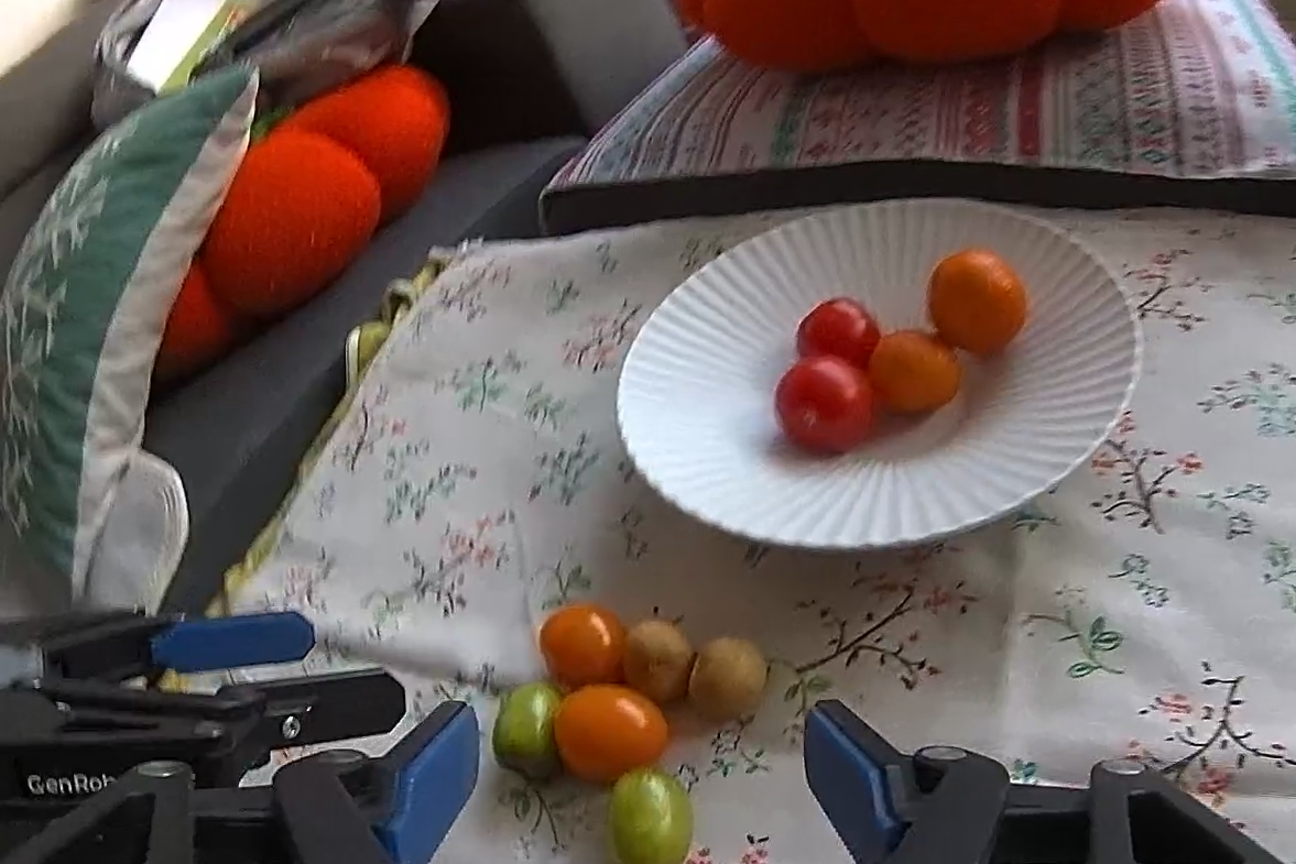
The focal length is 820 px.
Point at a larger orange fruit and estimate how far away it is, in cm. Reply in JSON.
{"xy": [610, 730], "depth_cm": 25.8}
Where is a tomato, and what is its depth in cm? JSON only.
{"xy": [824, 396], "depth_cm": 30.4}
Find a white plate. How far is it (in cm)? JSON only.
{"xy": [1032, 412], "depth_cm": 27.7}
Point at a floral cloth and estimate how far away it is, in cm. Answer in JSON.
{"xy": [1271, 595], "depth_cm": 21.4}
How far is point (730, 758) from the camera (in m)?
0.260
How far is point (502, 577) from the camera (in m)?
0.359
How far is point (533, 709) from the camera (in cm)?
28.0
